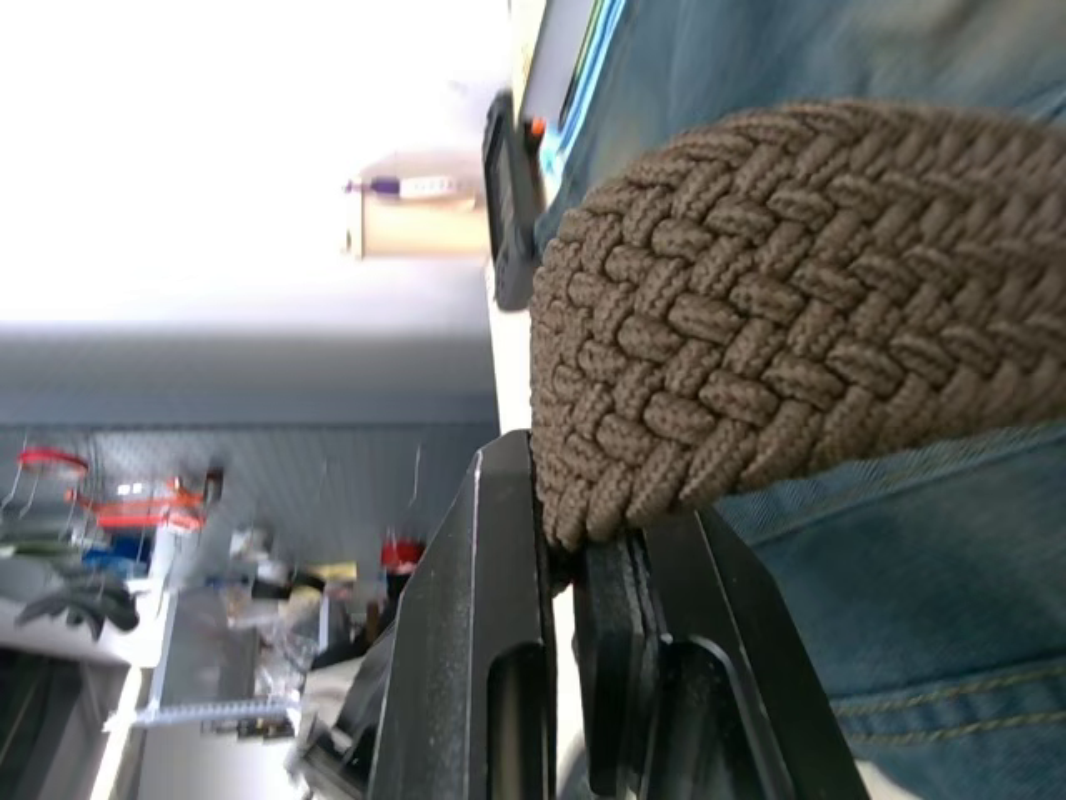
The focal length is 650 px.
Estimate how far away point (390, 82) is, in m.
0.65
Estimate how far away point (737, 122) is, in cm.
6.5
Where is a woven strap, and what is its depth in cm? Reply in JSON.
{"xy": [811, 287], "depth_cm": 5.9}
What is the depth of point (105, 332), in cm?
94.2
